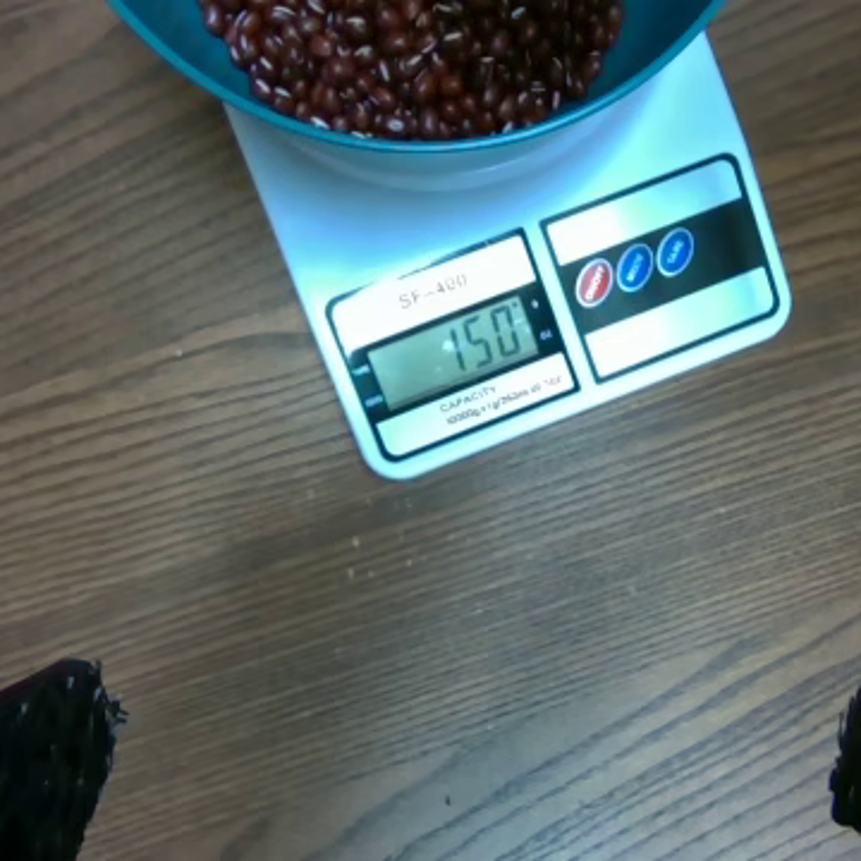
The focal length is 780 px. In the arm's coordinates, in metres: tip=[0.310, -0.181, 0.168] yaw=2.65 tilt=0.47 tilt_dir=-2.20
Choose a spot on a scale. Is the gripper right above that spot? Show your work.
Scale: at (517, 297)
Going straight down, the gripper lands at: (450, 536)
Offset right in the picture ≈ 0.020 m
Offset up in the picture ≈ 0.079 m
Picture right, in the arm's axes = (cos(yaw), sin(yaw)) = (cos(2.65), sin(2.65)) = (-0.882, 0.472)
Picture up, in the arm's axes = (-sin(yaw), cos(yaw)) = (-0.472, -0.882)
Move = offset right × picture right + offset up × picture up = 0.020 × (-0.882, 0.472) + 0.079 × (-0.472, -0.882) = (-0.055, -0.060) m
Target = tip + move = (0.310, -0.181) + (-0.055, -0.060) = (0.255, -0.241) m
Length of the move = √((-0.055)² + (-0.060)²) = 0.081 m
Lined up (within 0.02 m)? 0.081 ≥ 0.02, so no
